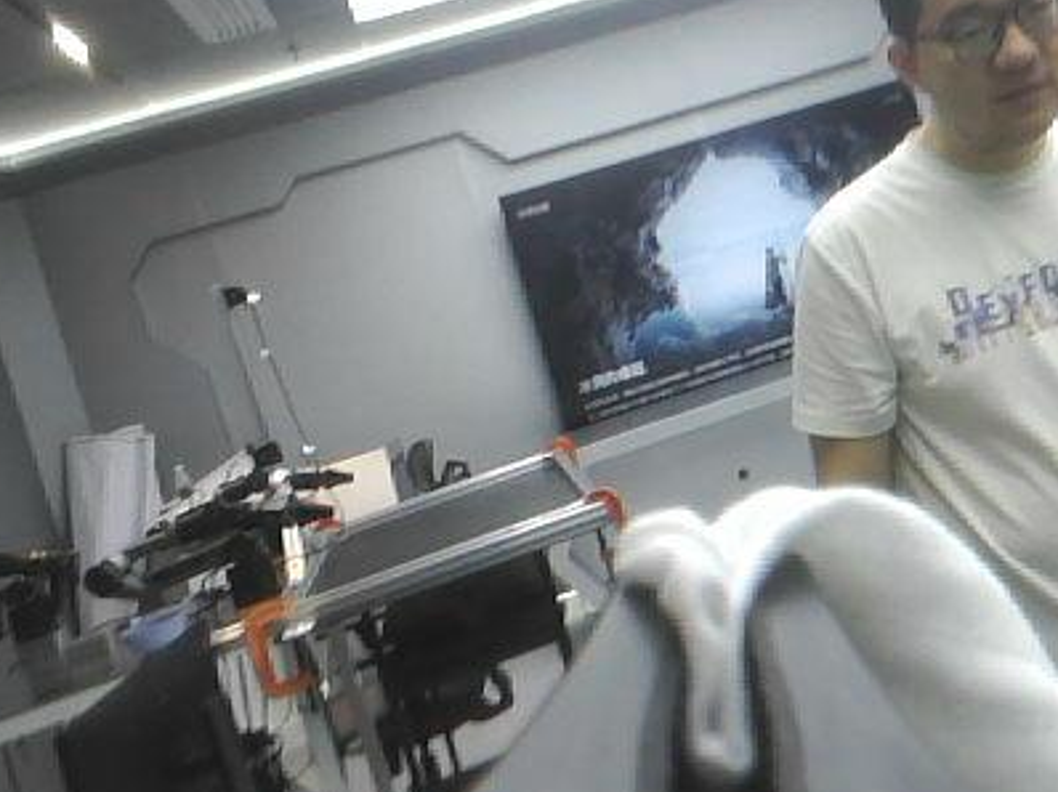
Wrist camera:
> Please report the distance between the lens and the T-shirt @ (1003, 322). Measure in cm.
The camera is 110 cm from the T-shirt @ (1003, 322).
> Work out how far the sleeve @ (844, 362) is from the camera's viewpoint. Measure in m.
1.13 m, roughly.
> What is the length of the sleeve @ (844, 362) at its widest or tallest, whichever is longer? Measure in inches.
around 6 in
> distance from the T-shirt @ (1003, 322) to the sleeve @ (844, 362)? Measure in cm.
About 14 cm apart.
